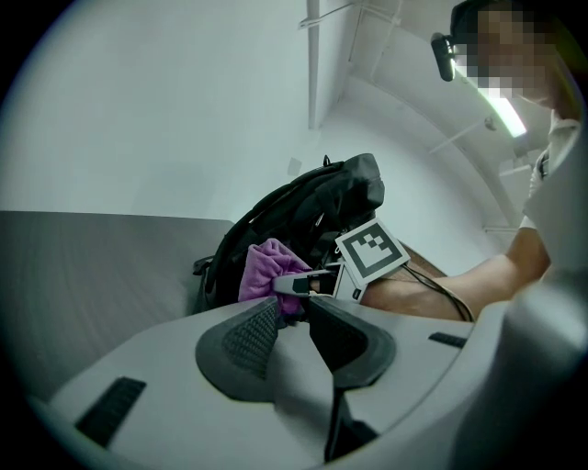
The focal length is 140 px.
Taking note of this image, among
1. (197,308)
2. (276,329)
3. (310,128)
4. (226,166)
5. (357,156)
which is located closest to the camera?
(276,329)

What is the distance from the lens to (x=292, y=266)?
230 millimetres

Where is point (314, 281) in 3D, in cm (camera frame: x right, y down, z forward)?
(2.7, 6.5, 17.3)

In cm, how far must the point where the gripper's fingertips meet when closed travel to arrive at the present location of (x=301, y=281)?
7.2

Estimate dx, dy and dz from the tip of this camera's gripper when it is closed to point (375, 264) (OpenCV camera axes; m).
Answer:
(0.079, -0.017, 0.024)

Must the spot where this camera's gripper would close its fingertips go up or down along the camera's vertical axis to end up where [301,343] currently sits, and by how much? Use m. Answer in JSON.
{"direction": "down", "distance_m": 0.198}

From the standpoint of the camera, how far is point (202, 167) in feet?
1.727

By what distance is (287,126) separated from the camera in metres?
1.014

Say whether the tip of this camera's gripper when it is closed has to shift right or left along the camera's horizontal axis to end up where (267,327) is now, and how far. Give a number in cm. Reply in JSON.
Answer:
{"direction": "left", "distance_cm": 2.8}

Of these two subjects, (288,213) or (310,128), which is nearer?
(288,213)

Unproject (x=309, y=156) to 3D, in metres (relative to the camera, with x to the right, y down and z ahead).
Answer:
(0.204, -1.007, 1.729)

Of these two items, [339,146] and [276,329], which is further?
[339,146]

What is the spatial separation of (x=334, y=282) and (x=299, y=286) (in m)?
0.049

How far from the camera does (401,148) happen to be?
1583 millimetres

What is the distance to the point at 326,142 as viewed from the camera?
5.575 ft

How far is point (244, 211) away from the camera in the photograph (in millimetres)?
1152

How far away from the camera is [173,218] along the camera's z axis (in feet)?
1.572

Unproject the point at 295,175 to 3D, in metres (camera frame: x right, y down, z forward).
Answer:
(0.018, -0.696, 1.666)

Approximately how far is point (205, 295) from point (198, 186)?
554mm

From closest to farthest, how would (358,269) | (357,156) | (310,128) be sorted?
(358,269), (357,156), (310,128)

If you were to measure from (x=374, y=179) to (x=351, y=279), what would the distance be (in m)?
0.258

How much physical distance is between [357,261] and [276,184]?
4.985ft

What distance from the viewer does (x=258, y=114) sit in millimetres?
642

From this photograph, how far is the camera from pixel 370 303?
0.129m

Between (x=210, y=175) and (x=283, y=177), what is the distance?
1136mm

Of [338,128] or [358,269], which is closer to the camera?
[358,269]

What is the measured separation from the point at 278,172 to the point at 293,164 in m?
0.306
